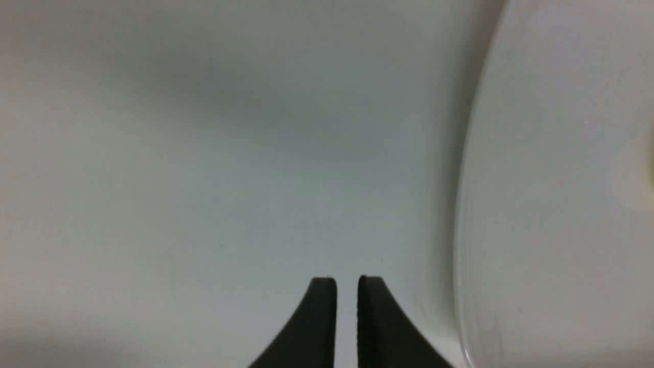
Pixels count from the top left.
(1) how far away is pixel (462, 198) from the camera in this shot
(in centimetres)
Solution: 24.6 centimetres
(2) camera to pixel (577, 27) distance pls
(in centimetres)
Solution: 27.0 centimetres
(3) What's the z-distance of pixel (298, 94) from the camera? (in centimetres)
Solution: 20.9 centimetres
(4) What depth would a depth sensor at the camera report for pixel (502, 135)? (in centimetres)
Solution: 25.5 centimetres
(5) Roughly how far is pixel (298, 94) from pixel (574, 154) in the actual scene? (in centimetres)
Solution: 17.8 centimetres
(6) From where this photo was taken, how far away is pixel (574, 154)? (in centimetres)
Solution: 28.0 centimetres
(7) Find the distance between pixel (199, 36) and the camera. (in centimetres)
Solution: 19.0 centimetres
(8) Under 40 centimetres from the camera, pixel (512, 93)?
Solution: Yes
